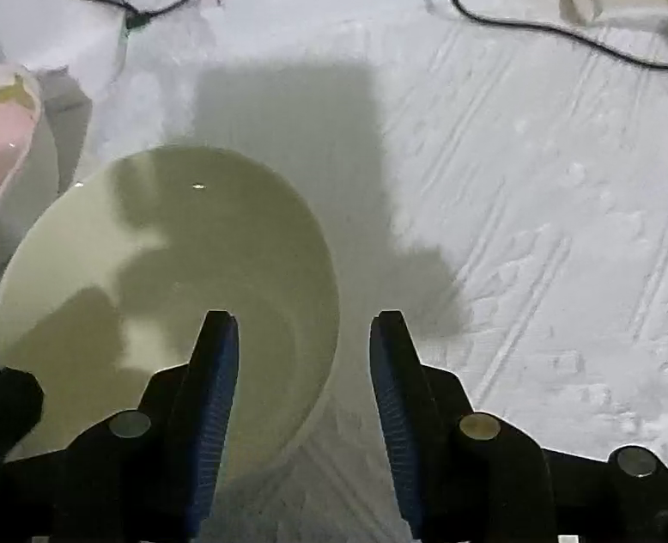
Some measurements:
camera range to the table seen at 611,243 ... 19 centimetres
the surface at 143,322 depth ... 20 centimetres
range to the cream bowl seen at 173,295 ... 20 centimetres
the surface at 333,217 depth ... 22 centimetres
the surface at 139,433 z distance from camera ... 8 centimetres
